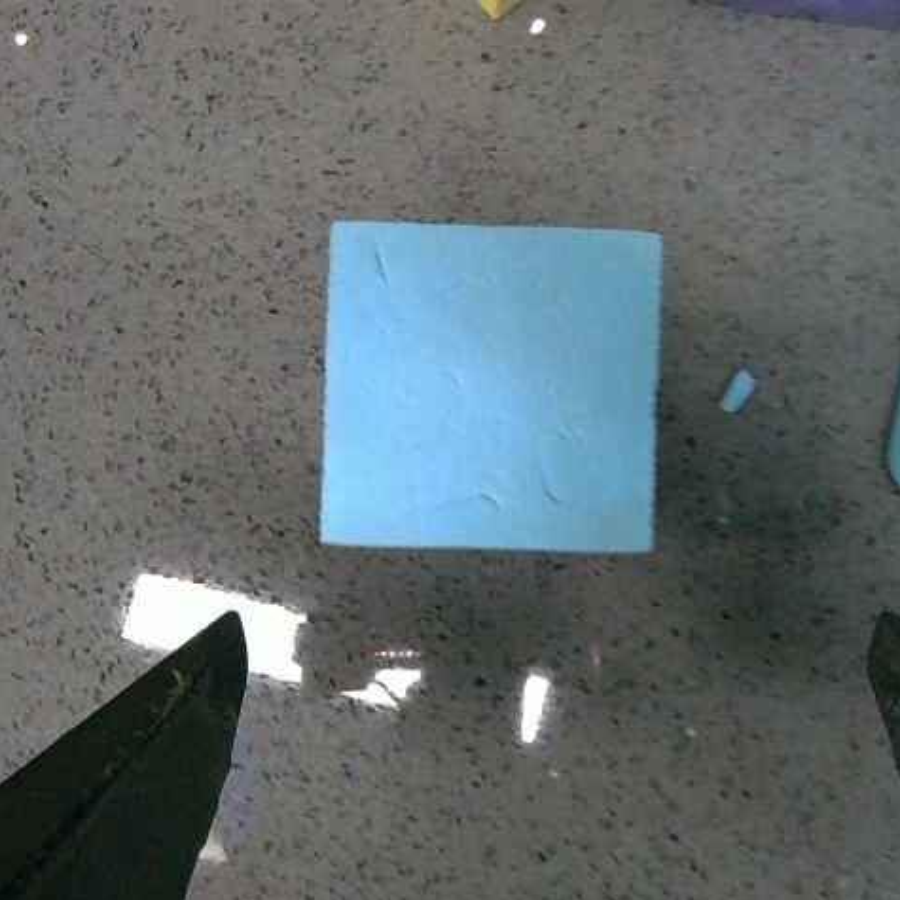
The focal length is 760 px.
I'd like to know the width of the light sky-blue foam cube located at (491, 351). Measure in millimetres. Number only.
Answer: 57
